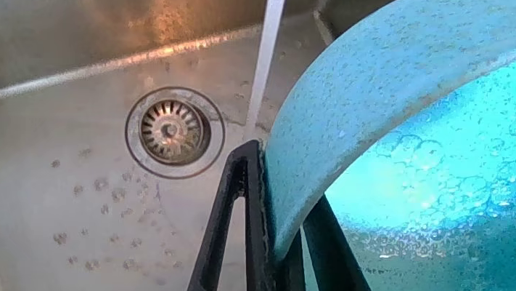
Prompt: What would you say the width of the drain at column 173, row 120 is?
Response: 4.5in wide.

